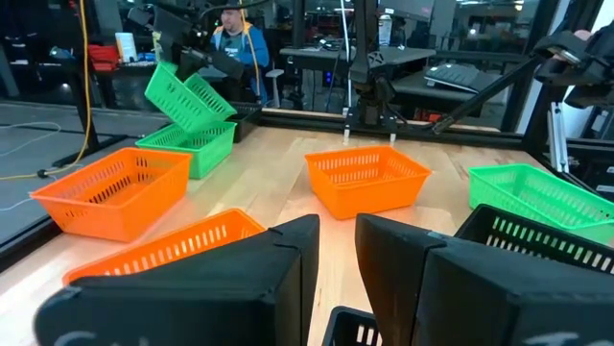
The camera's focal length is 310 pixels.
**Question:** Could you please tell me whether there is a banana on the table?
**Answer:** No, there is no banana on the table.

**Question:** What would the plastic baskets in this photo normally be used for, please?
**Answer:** They are normally used for holding and organising small items.

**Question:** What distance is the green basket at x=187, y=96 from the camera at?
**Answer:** 56.9 centimetres.

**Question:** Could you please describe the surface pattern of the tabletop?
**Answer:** The tabletop has a light wood-grain pattern.

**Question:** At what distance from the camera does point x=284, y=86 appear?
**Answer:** Approximately 227.3 centimetres.

